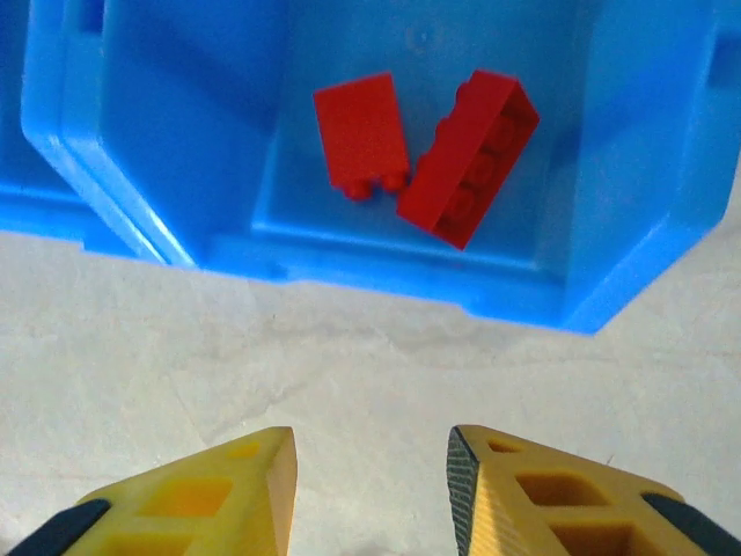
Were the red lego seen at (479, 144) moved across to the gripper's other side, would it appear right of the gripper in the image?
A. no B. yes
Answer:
A.
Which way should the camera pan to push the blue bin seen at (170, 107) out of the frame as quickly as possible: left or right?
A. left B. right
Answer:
B.
